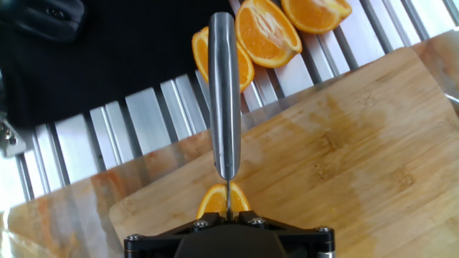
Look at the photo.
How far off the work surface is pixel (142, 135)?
Its height is 0 centimetres.
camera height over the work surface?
It's 33 centimetres up.
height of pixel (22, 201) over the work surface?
It's 0 centimetres up.
